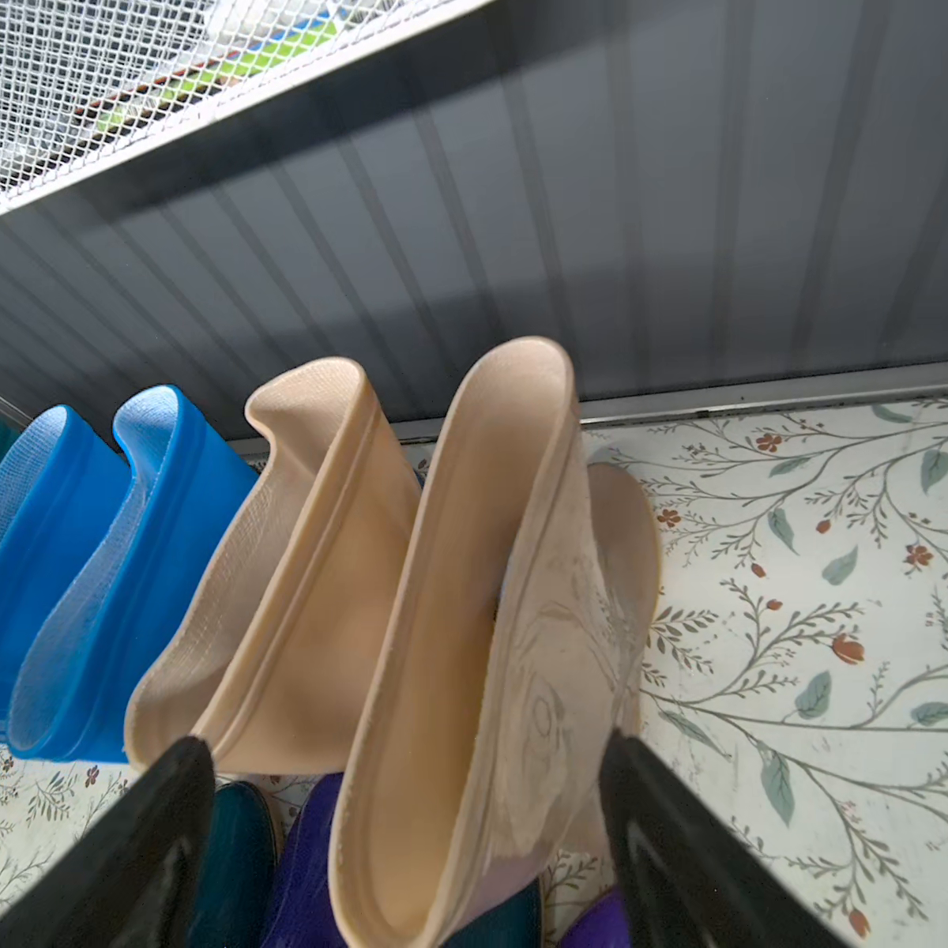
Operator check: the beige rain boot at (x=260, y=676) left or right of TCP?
left

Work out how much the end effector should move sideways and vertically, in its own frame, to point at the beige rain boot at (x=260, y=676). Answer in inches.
left by 2.1 inches, down by 2.0 inches

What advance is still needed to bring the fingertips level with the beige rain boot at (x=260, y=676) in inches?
2.6 inches

